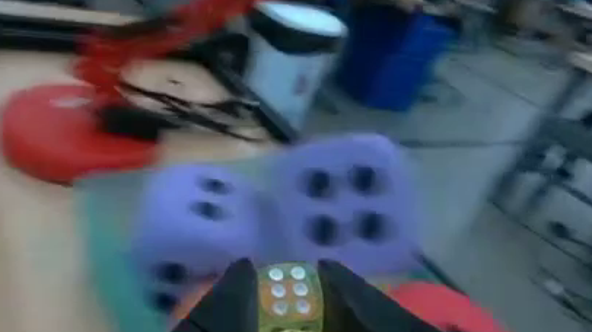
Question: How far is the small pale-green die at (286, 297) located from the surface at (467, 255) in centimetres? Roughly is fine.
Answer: 210 centimeters

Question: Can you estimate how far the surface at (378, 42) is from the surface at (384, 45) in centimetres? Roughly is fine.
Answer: 5 centimeters

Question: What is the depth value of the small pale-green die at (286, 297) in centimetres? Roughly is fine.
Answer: 10 centimeters

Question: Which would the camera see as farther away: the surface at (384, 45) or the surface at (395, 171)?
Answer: the surface at (384, 45)

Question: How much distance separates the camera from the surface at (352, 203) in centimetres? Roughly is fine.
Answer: 25 centimeters

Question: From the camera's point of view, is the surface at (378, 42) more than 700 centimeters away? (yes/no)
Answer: no

